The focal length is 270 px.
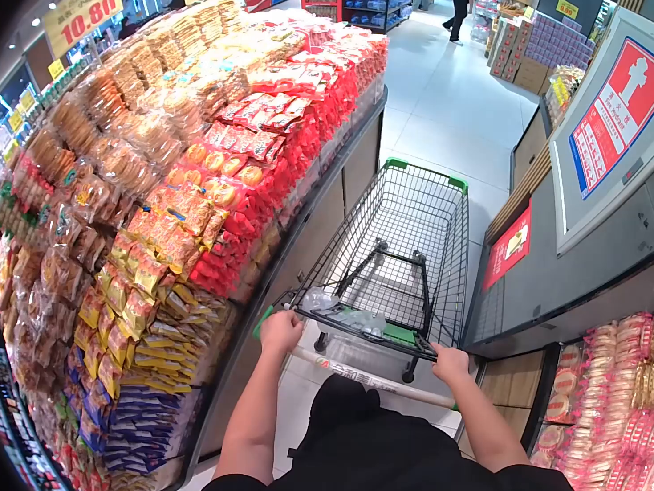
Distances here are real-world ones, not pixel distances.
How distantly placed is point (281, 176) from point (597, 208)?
88.3 centimetres

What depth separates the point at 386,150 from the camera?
2.179 m

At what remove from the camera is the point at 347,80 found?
0.890 m

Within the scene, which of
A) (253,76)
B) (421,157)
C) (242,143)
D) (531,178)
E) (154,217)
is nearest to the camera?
(154,217)

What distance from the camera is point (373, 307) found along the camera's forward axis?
1.143m

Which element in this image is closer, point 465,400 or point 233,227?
point 465,400

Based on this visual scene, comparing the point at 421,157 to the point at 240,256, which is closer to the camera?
the point at 240,256

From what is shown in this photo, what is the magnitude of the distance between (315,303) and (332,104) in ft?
2.145

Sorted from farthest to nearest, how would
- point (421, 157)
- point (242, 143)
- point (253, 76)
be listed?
point (421, 157), point (253, 76), point (242, 143)

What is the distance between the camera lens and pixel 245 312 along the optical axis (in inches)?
34.98

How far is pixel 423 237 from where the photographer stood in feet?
3.884

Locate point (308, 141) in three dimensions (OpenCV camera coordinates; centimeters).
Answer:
(-6.8, -32.8, 82.5)

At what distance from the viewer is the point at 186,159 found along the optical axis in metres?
0.656

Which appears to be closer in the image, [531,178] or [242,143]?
[242,143]

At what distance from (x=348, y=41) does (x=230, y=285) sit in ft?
3.823

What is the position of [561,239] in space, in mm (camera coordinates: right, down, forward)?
(733, -20, 627)

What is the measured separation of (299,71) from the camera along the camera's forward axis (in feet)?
2.601

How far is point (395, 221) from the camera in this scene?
1.222 meters

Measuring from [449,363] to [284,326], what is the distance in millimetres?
384

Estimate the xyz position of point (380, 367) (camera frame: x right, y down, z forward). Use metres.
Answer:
(0.276, 0.669, 1.369)

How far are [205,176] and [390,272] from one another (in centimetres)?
86.7

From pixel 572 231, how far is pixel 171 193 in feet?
3.731

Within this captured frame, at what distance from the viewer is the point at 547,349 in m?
0.716
